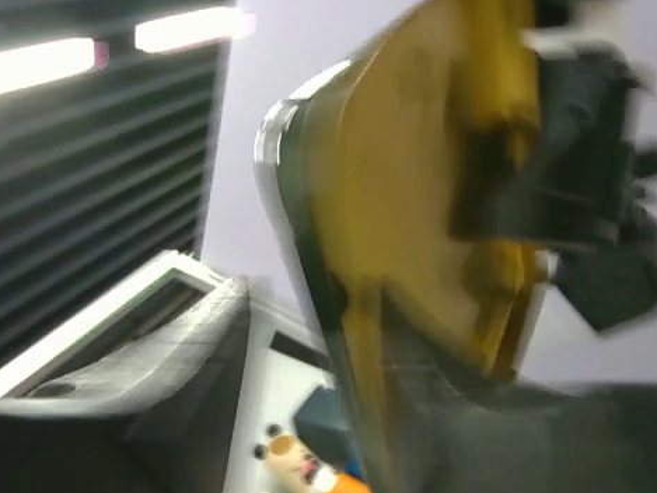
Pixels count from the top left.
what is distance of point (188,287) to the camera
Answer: roughly 41.1 inches
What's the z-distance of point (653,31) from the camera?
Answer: roughly 22.0 inches
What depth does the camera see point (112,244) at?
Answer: roughly 98.8 inches
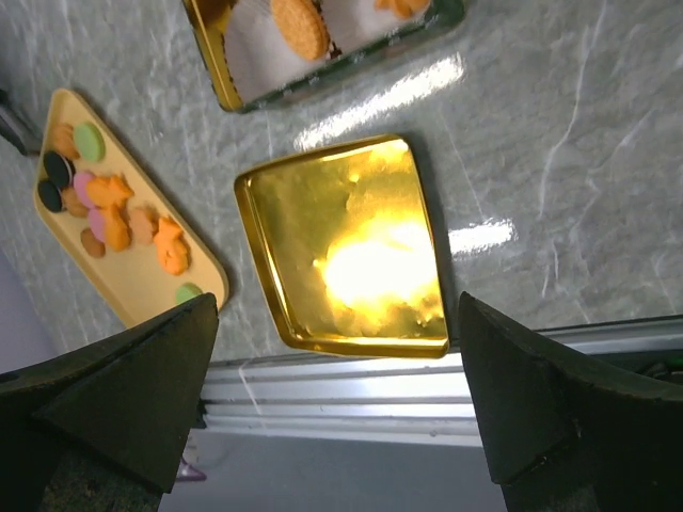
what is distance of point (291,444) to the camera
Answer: roughly 18.8 inches
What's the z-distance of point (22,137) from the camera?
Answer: roughly 21.8 inches
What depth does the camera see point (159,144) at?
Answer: roughly 16.8 inches
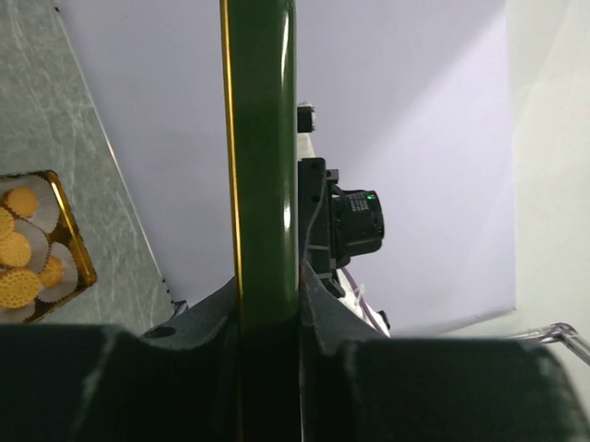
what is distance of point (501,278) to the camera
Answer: roughly 38.4 inches
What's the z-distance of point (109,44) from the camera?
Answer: roughly 29.4 inches
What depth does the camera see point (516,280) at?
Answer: roughly 38.9 inches
